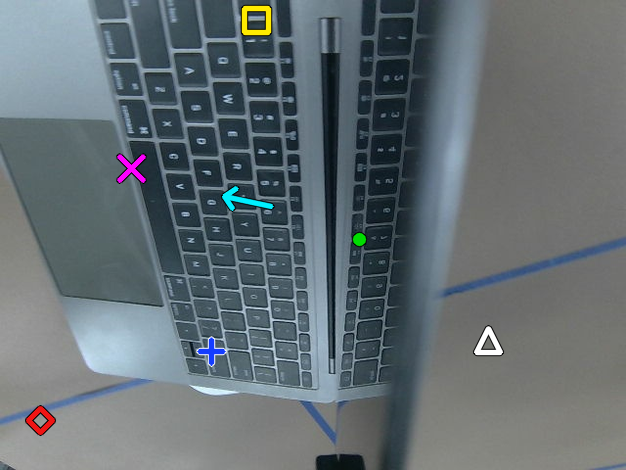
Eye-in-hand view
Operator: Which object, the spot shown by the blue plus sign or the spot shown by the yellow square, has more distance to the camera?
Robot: The spot shown by the blue plus sign
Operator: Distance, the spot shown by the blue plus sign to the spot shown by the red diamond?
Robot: 32.2cm
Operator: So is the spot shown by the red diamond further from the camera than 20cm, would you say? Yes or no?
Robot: Yes
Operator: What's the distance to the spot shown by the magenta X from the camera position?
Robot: 26.3cm
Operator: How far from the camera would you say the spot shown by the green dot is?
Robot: 26.4cm
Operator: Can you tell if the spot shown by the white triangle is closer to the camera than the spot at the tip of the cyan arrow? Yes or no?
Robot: No
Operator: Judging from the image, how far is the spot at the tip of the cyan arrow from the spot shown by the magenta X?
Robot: 5.7cm
